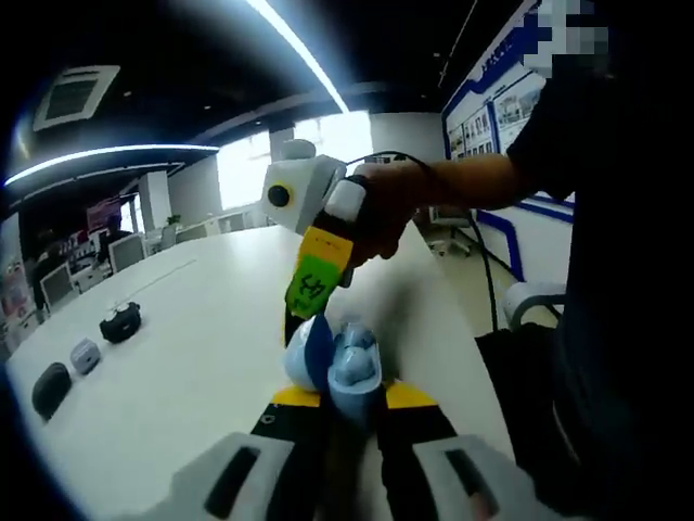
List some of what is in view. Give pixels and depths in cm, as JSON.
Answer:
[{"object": "white table", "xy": [206, 326], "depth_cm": 20.2}, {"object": "light blue earbud case", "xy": [338, 367], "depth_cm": 8.9}]

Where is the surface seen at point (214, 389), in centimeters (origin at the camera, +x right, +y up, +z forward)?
(-9.6, -7.9, 12.3)

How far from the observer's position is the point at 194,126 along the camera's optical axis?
2.96 m

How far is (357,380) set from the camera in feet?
0.29

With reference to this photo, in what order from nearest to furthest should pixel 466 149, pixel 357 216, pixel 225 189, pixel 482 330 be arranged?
pixel 357 216
pixel 482 330
pixel 466 149
pixel 225 189

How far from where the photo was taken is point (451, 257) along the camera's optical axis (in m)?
2.63

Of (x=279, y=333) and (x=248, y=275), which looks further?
(x=248, y=275)

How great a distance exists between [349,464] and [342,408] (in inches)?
1.22

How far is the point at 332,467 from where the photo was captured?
77mm

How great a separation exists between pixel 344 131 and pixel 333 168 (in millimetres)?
4980

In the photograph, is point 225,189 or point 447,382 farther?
point 225,189

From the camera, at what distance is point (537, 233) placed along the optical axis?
144.1 cm

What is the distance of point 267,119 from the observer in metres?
3.86

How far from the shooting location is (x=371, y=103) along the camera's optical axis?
3781 millimetres

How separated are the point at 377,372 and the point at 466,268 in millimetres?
2499

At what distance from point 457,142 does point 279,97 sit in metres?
3.22

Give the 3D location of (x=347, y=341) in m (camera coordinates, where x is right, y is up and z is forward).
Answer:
(-0.002, -0.032, 0.106)

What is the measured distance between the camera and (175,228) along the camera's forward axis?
226.6 cm
